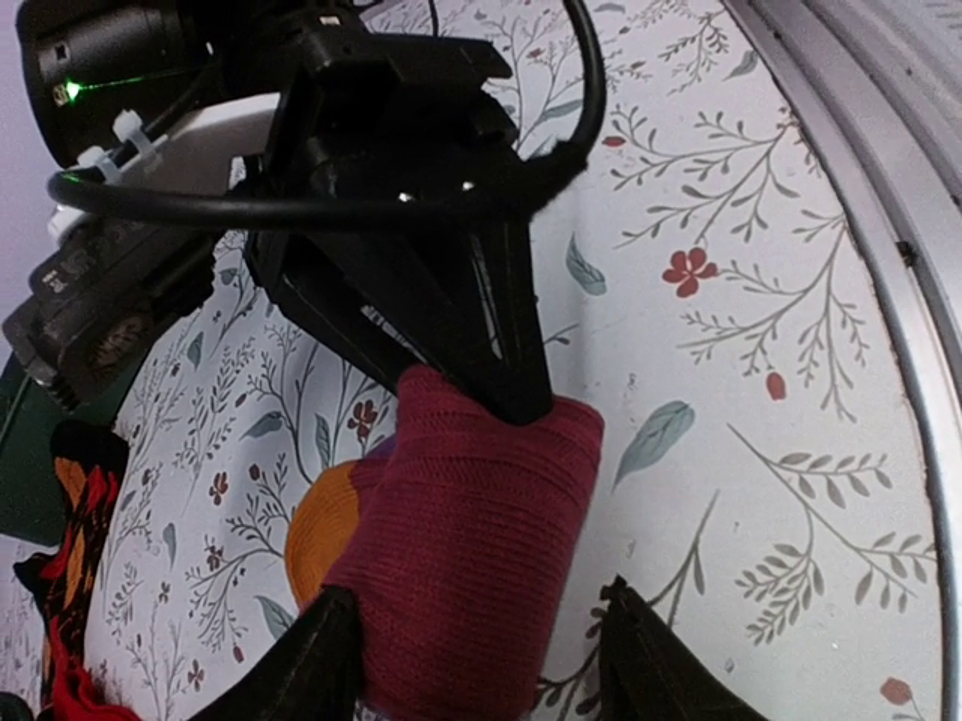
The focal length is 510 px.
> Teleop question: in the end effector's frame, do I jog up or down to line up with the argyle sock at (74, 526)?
down
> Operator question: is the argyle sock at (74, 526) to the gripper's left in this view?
yes
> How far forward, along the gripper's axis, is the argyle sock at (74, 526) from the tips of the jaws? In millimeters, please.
136 millimeters
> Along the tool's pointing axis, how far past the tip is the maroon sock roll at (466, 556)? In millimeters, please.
9 millimeters
